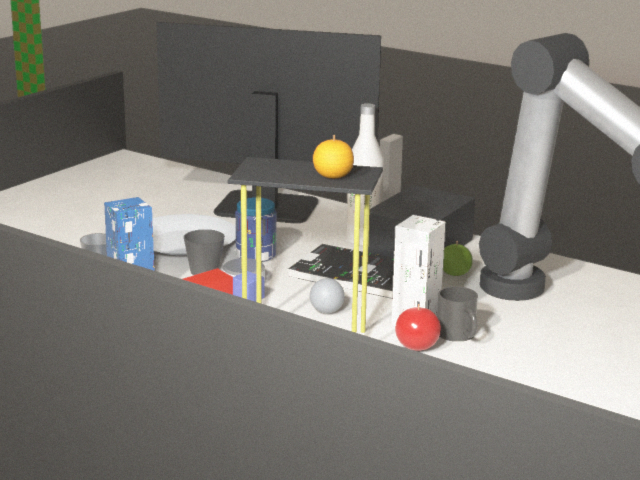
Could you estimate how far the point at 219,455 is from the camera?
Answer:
1.82m.
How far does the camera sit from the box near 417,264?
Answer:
2.21m.
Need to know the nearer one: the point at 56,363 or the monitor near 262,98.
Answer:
The point at 56,363.
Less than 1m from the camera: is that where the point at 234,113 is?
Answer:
No.
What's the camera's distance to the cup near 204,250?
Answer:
2.45m.
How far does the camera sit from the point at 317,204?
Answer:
2.89m.
